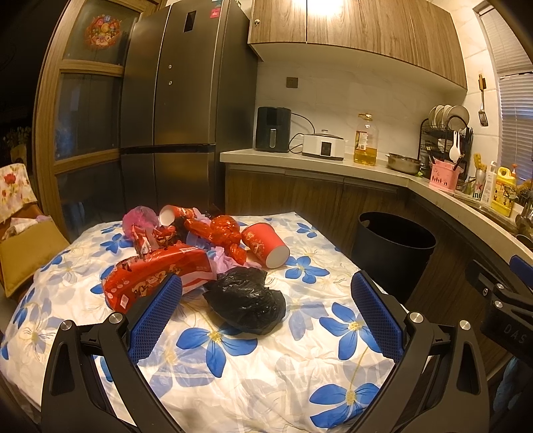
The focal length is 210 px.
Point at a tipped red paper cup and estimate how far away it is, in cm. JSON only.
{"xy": [265, 245], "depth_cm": 37.1}
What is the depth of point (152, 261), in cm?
20.9
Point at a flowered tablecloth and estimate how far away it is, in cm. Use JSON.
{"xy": [233, 373], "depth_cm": 19.0}
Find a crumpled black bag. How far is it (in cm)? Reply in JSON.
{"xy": [247, 305], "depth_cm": 23.7}
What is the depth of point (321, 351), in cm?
22.5
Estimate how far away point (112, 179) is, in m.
1.10
